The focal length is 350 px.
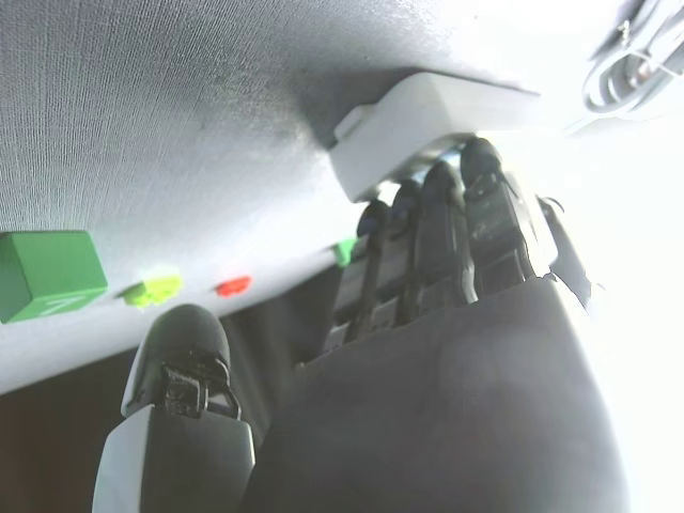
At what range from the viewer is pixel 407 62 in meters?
0.142

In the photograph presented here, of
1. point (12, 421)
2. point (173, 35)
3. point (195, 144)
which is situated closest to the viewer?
point (173, 35)

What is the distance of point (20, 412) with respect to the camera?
494mm

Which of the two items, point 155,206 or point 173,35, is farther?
point 155,206

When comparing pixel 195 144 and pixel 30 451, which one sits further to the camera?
pixel 30 451

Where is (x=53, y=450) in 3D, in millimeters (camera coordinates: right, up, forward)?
(-465, -265, 511)

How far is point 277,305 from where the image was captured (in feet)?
2.723

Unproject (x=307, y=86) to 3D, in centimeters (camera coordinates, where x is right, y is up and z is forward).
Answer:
(-2.2, 6.9, 12.9)

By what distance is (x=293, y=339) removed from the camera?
2.765 ft

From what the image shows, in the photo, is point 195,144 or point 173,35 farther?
point 195,144

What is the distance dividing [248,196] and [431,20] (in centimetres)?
12.9

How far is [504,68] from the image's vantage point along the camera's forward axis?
0.598ft

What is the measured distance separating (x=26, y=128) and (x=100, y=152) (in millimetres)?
23

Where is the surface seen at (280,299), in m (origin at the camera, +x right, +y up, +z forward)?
(-0.202, -0.064, 0.833)

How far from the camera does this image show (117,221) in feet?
0.538

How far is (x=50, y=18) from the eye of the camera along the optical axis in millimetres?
69

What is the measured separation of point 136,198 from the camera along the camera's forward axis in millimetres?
153

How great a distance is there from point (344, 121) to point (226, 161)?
0.057 m

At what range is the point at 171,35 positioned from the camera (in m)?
0.086

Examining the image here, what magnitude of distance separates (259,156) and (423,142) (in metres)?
0.077

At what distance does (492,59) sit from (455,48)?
0.106 ft

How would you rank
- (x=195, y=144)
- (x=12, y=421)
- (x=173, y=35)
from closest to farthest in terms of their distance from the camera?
(x=173, y=35) < (x=195, y=144) < (x=12, y=421)

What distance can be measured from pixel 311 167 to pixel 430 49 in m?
0.090
